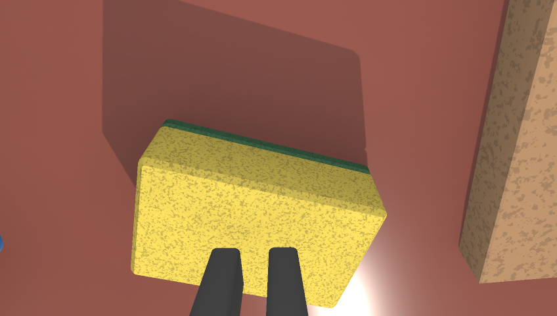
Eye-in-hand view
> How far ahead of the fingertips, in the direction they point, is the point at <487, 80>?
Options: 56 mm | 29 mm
56 mm
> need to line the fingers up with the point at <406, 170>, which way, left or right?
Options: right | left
right
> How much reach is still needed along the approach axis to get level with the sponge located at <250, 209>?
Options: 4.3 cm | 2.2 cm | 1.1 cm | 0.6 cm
2.2 cm
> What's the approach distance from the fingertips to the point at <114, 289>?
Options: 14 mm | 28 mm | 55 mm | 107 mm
55 mm
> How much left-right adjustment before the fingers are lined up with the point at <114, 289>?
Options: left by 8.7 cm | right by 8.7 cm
left by 8.7 cm
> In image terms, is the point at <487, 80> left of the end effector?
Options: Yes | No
No
